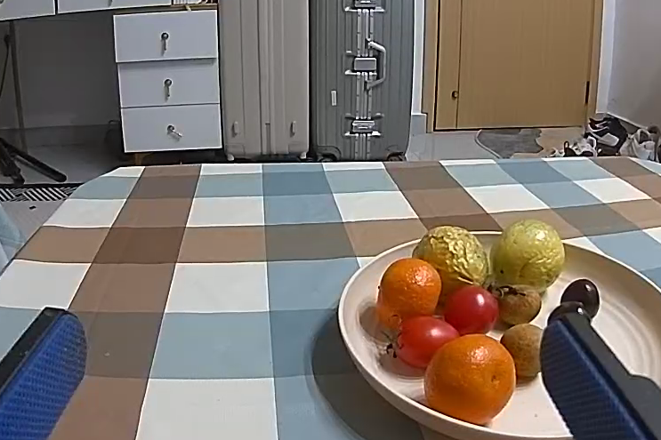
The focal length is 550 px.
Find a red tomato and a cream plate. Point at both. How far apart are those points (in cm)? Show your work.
Red tomato: at (423, 333), depth ≈ 28.8 cm
Cream plate: at (640, 321), depth ≈ 30.7 cm
Difference in the image plane ≈ 15.8 cm
Depth difference = 30.7 - 28.8 = 1.9 cm
Straight-line distance = √(difference in the image plane² + depth difference²) = √(15.8² + 1.9²) = 15.9 cm
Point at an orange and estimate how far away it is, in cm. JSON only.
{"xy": [471, 373], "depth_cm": 23.5}
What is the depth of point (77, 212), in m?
0.51
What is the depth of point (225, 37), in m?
1.90
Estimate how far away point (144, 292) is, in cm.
37.6
